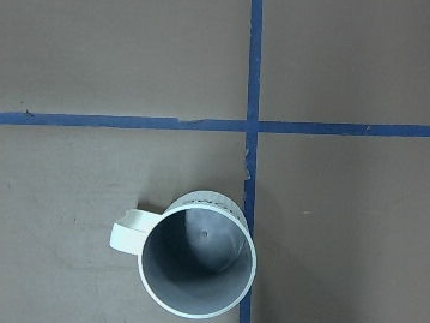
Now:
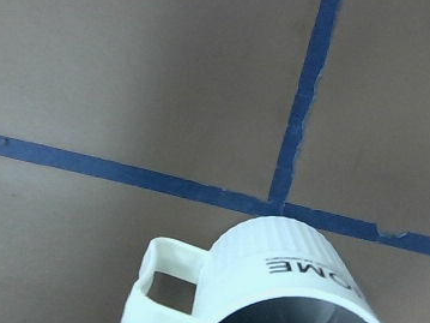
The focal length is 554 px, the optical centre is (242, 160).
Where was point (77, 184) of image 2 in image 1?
[408, 142]
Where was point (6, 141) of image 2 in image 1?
[365, 124]
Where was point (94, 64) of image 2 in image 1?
[409, 70]
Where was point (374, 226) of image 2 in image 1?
out of view
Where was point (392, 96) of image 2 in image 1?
out of view
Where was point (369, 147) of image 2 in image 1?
out of view
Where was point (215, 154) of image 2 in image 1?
out of view
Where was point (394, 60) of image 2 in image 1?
out of view
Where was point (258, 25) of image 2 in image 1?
out of view
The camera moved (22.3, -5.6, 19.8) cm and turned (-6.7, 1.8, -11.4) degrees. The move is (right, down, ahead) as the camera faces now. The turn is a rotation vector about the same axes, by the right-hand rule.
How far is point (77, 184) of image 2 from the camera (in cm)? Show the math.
Same point in image 1: (408, 142)
Lens distortion: small
With the camera's turn undone = (408, 142) rotated by (6.7, -1.8, 11.4) degrees = (397, 109)
Disparity in x = 397 - 77 = 320 px
Pixels from centre = 397 - 242 = 155 px
Depth = (focal length * move right - pixels from centre * move ahead) / disparity = (554 * 22.3 - 155 * 19.8) / 320 = (12354.2 - 3069) / 320 = 9285.2 / 320 = 29.0 cm
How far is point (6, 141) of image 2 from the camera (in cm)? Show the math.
Same point in image 1: (365, 124)
Lens distortion: small
With the camera's turn undone = (365, 124) rotated by (6.7, -1.8, 11.4) degrees = (359, 83)
Disparity in x = 359 - 6 = 353 px
Pixels from centre = 359 - 242 = 117 px
Depth = (focal length * move right - pixels from centre * move ahead) / disparity = (554 * 22.3 - 117 * 19.8) / 353 = (12354.2 - 2316.6) / 353 = 10037.6 / 353 = 28.4 cm
